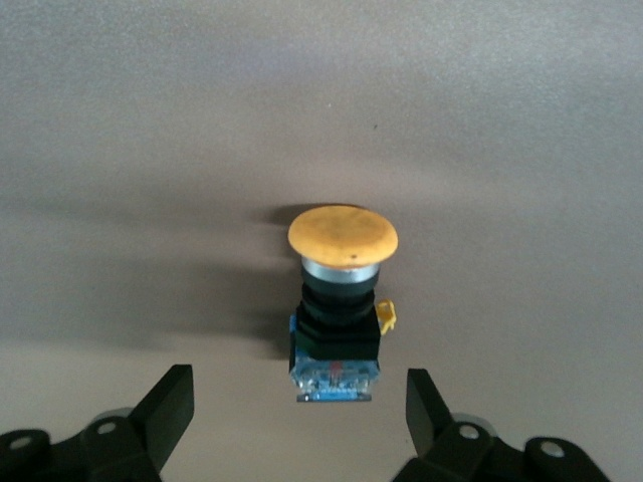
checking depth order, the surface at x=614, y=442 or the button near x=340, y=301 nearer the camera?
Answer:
It looks like the button near x=340, y=301 is nearer.
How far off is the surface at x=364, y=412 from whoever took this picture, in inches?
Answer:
That's 8.0 in.
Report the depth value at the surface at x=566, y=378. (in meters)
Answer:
Estimated at 0.199 m.
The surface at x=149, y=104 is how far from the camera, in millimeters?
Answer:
Looks like 133 mm.
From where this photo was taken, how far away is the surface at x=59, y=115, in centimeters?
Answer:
Approximately 13.3 cm.
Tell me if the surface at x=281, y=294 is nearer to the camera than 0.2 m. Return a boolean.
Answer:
true
